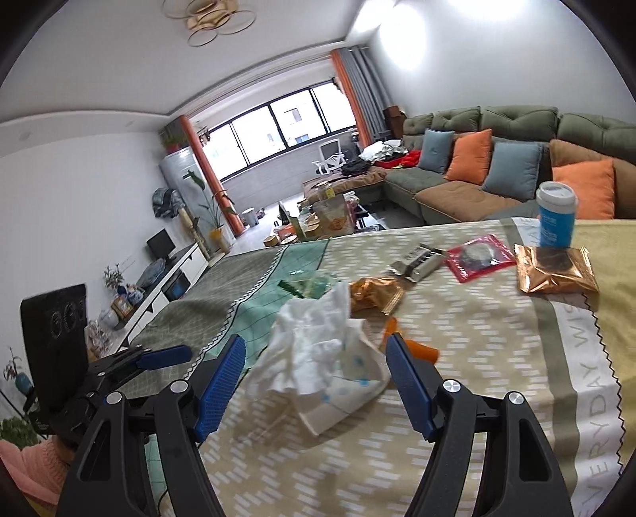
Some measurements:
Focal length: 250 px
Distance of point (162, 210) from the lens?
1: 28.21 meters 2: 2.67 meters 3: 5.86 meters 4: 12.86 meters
2
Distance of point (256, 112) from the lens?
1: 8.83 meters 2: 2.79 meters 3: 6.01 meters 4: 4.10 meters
4
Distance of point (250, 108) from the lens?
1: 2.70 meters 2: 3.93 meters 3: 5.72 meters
2
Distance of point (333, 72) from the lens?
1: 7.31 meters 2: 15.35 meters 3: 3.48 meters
3
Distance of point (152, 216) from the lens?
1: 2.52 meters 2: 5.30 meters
1
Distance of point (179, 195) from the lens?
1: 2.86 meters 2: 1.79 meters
1
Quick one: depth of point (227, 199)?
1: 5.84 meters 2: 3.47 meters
2
